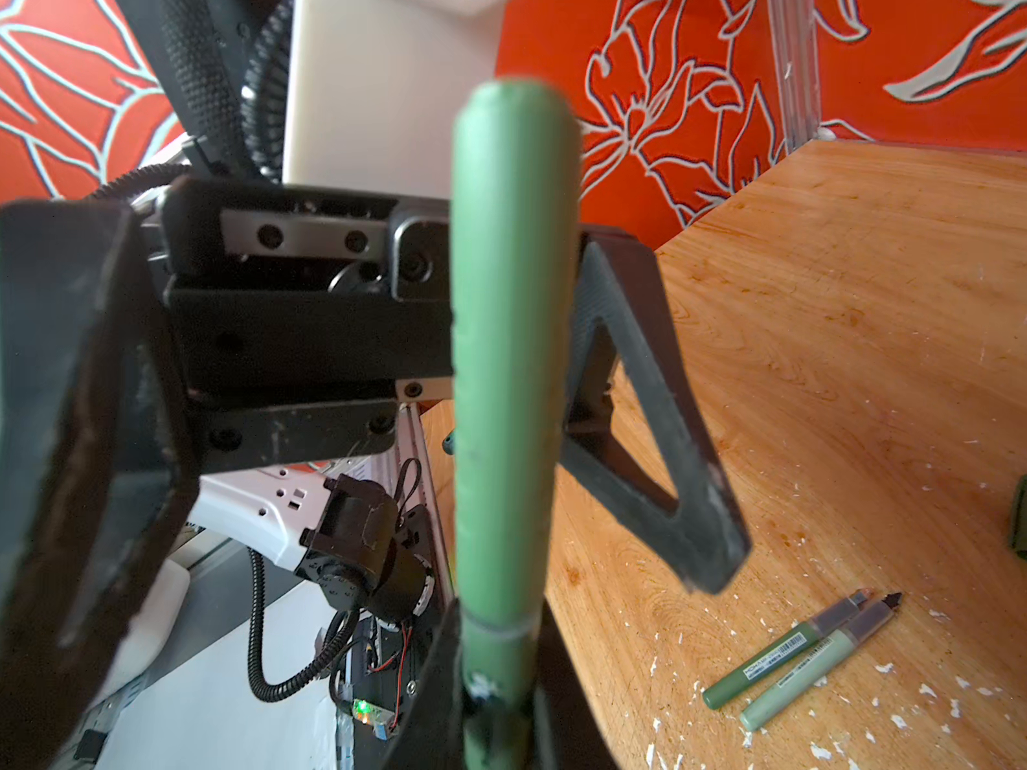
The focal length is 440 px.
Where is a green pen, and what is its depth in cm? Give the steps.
Position in the image: (816, 628)
Edge pixels: (704, 702), (870, 590)
Apparent span = sqrt((870 - 704)^2 + (702 - 590)^2) = 200 px
Physical span: about 12.4 cm
Distance = focal length * physical span / apparent span = 440 * 12.4 / 200 = 27.3 cm
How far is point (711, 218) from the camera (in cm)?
65.2
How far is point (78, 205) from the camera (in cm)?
6.7
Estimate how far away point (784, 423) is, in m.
0.39
